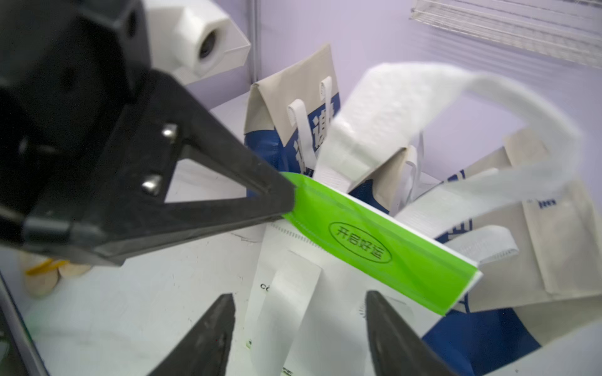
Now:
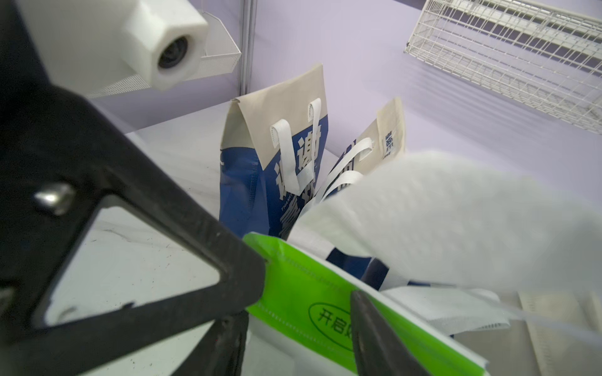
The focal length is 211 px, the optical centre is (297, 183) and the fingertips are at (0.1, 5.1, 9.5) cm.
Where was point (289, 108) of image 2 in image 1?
[303, 88]
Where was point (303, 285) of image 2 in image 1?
[324, 209]
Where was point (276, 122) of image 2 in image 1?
[292, 102]
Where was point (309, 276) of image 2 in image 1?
[328, 202]
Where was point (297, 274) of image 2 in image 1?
[319, 200]
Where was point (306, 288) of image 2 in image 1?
[326, 211]
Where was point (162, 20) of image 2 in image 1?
[201, 19]
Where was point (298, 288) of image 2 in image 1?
[319, 210]
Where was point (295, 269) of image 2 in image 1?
[317, 197]
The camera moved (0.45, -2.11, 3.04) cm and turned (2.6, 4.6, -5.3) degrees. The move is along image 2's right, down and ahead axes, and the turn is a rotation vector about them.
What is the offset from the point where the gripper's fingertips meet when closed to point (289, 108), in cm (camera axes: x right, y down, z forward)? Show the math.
In image 1: (303, 88)
Lens distortion: small
Corrected for the turn = (303, 88) rotated by (-2.6, -4.6, 5.3) degrees = (294, 100)
Parallax in y = 100 - 108 = -8 px, too small to triangulate
Depth: about 28.5 cm
Right of the camera: about -1.0 cm
Down from the camera: about -9.5 cm
Offset = (right, down, depth) - fingertips = (-1.0, -9.5, 28.5) - (0.1, 5.1, 9.5) = (-1.1, -14.6, 19.0) cm
Between the fingers? no
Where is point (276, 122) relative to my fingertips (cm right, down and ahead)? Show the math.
In image 1: (292, 102)
Lens distortion: small, but non-square pixels can throw off triangulation
Depth: about 26.8 cm
Right of the camera: about -2.6 cm
Down from the camera: about -7.3 cm
Offset = (right, down, depth) - fingertips = (-2.6, -7.3, 26.8) - (0.1, 5.1, 9.5) = (-2.7, -12.4, 17.3) cm
Between the fingers? no
